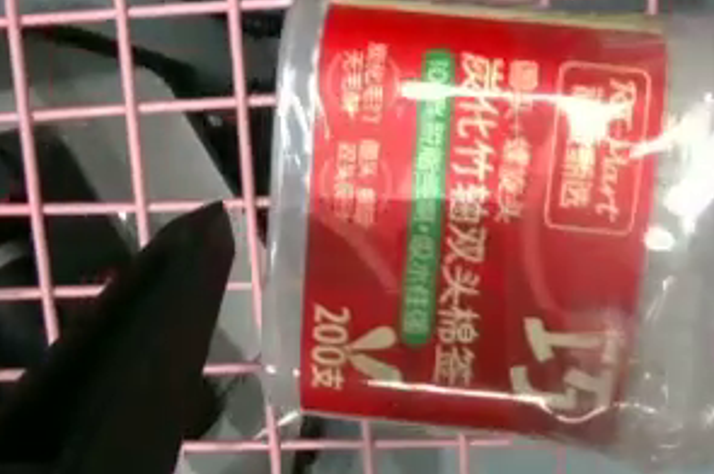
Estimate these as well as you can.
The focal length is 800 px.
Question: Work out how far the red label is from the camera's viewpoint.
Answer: 14.1 centimeters

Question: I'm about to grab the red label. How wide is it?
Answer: 5.9 centimeters

